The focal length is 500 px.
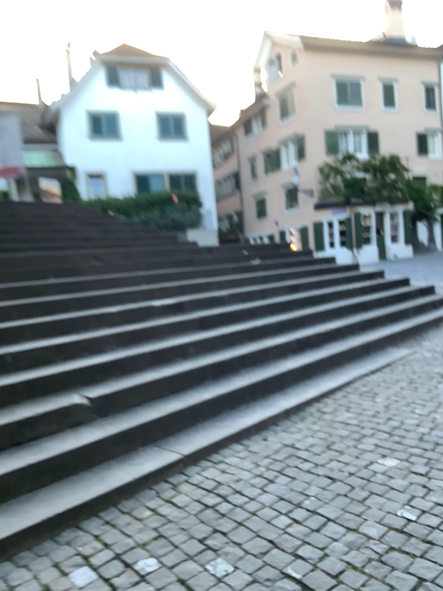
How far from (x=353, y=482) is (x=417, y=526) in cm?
43

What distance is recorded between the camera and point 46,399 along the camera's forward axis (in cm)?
321

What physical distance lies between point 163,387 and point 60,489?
1.27 m

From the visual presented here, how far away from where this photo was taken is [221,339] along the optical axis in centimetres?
473

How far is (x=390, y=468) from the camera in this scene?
2.73 metres

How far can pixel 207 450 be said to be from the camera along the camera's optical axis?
3.08 meters

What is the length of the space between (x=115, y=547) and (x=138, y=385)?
4.97 ft

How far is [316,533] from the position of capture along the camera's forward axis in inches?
86.6

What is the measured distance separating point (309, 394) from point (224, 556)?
6.64 ft

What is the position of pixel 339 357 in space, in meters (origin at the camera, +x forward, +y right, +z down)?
(4.93, 1.17, 0.68)

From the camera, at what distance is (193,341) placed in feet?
14.8

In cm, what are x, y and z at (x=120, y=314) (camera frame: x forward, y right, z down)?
(476, -96, 24)

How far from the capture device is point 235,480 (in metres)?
2.72

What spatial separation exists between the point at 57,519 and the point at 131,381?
4.36ft

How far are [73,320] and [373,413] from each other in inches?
101

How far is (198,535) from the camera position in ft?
7.35

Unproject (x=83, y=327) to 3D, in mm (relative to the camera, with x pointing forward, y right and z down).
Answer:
(4246, -1172, 330)

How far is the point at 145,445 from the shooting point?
3.09 metres
